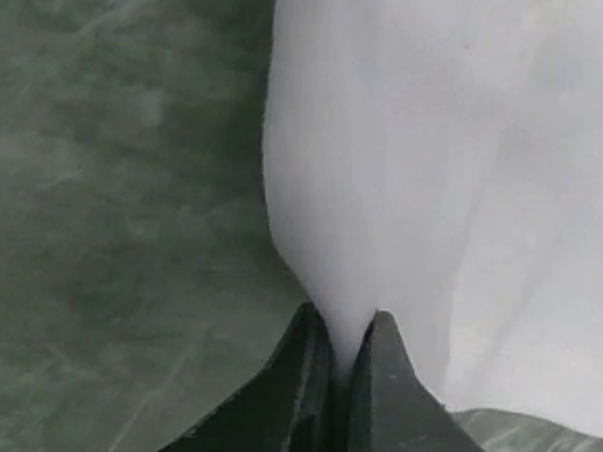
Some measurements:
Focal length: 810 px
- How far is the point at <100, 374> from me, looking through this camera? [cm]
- 20.7cm
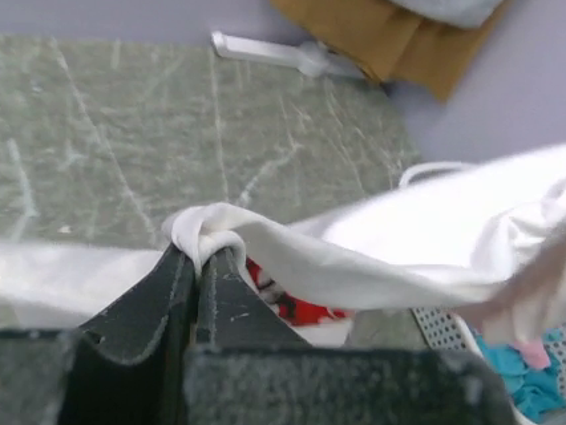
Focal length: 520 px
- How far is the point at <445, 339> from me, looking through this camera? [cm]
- 66.2cm
